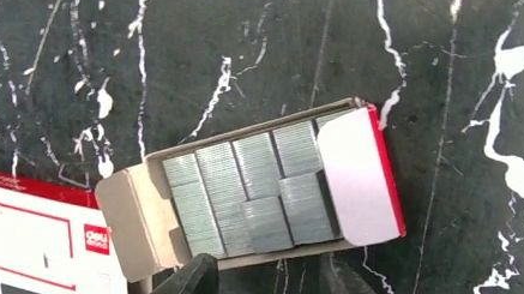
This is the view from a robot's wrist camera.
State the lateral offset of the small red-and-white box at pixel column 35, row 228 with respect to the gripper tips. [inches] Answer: left by 3
